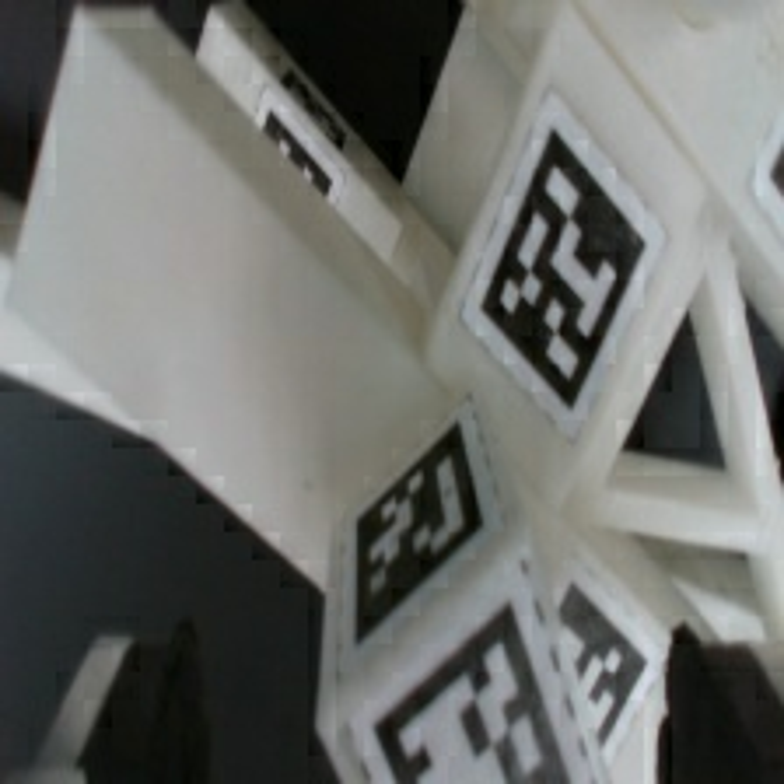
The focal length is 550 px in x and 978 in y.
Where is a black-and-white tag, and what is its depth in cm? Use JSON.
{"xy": [568, 250], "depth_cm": 9.2}
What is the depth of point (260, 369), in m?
0.09
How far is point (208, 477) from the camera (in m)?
0.10
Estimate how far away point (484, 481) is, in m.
0.08
